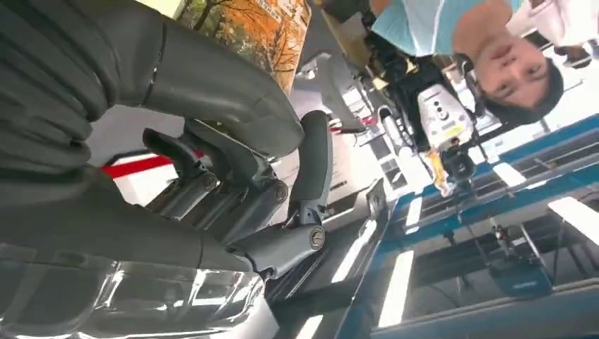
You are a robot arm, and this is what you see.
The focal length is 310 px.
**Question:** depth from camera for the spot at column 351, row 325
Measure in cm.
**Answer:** approximately 281.5 cm

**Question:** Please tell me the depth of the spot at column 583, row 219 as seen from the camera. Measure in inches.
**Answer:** approximately 102.3 in

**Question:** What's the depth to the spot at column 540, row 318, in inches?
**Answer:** approximately 74.4 in

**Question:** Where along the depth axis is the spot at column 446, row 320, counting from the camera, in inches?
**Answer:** approximately 85.5 in

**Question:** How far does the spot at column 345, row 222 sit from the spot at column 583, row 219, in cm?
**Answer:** approximately 557.7 cm

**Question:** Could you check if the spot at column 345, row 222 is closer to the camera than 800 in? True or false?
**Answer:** true

